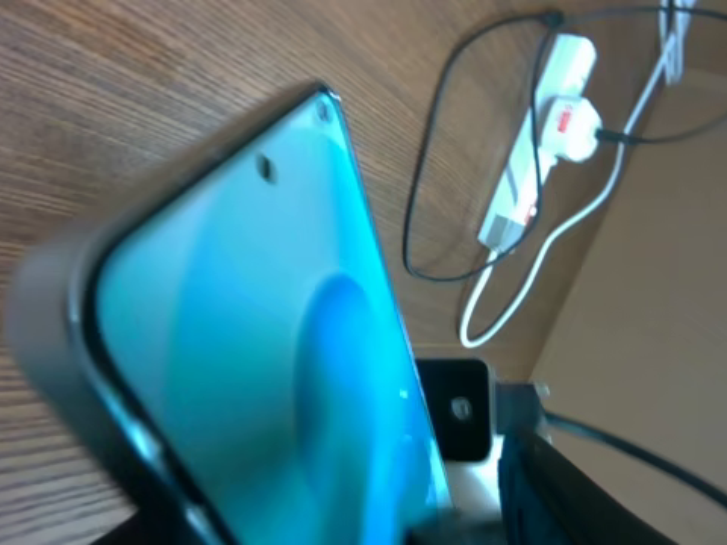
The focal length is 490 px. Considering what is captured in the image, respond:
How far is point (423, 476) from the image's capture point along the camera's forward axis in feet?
0.402

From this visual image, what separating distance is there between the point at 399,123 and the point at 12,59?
0.207 meters

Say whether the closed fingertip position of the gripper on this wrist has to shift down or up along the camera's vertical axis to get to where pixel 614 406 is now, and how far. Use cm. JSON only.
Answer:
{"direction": "down", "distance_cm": 17.9}

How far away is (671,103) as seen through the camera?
0.745 meters

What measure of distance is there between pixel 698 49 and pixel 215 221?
2.826 ft

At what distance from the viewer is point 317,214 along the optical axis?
0.083 metres

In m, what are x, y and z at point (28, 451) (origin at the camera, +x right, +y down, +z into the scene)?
(-0.147, 0.079, 0.221)

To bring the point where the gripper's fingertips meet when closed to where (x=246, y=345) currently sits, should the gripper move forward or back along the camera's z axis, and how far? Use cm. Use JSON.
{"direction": "back", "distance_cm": 2.8}

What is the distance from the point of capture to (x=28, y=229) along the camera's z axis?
18.7 cm

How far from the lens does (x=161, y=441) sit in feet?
0.171

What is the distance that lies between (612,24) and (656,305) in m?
0.432

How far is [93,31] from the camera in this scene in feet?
0.581

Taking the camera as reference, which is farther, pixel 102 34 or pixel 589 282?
pixel 589 282

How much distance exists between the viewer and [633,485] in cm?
72.5

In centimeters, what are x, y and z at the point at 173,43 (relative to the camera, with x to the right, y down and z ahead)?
(-7.5, -9.1, 19.8)

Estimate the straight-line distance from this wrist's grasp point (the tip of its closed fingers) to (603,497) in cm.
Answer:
4.3

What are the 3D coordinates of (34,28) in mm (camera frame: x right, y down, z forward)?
(-108, -80, 165)

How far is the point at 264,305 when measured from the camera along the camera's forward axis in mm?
71

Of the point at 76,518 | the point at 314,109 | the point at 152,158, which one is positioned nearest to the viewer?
the point at 314,109

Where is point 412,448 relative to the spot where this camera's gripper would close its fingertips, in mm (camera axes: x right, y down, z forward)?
(8, 8, 21)

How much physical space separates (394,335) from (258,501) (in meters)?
0.051

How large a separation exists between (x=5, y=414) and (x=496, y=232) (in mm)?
381

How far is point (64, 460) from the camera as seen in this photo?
0.236 meters

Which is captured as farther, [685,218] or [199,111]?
[685,218]

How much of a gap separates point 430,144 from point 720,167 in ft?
1.964

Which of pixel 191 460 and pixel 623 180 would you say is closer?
pixel 191 460

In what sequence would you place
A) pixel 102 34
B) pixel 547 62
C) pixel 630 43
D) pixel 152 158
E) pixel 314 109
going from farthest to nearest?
pixel 630 43, pixel 547 62, pixel 152 158, pixel 102 34, pixel 314 109
